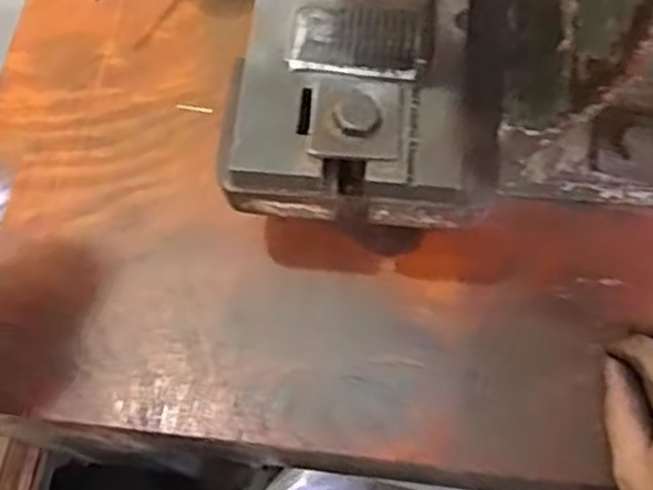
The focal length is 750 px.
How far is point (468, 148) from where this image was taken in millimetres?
352

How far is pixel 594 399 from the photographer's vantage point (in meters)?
0.389

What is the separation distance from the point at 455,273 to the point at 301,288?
8.5cm

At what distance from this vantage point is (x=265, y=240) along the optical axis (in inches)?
16.72

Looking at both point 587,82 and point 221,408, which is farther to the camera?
point 221,408

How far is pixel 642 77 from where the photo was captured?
0.416 metres

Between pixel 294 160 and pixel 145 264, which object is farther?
pixel 145 264

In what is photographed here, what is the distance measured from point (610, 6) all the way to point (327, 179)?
14.3 centimetres

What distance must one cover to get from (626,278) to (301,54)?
217 millimetres

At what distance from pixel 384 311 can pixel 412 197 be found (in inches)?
3.75

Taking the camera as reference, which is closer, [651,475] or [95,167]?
[651,475]

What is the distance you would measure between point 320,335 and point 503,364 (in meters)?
0.098

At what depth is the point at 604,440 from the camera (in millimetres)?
376

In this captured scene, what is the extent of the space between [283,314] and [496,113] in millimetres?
155

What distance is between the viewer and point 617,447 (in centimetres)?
36.3

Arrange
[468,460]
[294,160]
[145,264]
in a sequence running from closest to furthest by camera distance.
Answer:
1. [294,160]
2. [468,460]
3. [145,264]

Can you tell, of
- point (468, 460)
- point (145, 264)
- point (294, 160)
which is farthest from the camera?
point (145, 264)

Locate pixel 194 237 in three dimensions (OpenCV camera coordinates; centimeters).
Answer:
(-7.5, -0.5, 43.1)

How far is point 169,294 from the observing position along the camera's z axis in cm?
42.0

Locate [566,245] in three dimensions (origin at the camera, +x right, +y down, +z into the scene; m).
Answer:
(0.135, 0.000, 0.421)

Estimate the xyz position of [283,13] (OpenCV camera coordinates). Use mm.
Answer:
(-20, -111, 357)

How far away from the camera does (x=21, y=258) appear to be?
1.389 ft

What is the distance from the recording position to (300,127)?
337 millimetres
